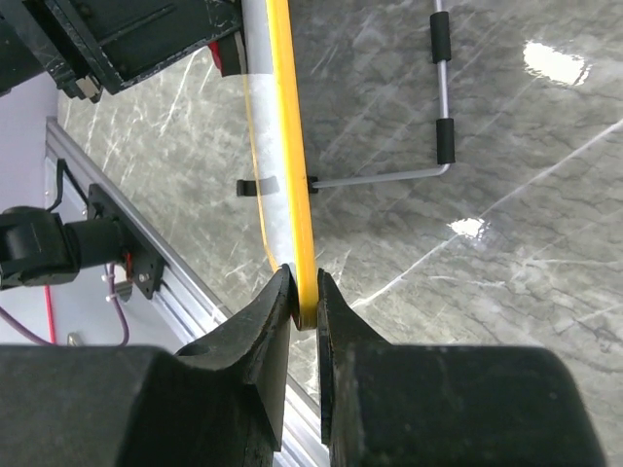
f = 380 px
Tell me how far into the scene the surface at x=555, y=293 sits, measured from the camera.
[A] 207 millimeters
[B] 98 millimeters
A
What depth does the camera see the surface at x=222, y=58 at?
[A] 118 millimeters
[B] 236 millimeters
B
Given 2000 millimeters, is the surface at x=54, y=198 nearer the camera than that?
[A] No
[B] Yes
B
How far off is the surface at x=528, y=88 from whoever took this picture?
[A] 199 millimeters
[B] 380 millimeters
A
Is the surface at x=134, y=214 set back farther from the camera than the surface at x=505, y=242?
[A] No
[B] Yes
B
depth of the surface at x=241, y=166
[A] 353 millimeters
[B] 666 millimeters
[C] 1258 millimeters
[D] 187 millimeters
A
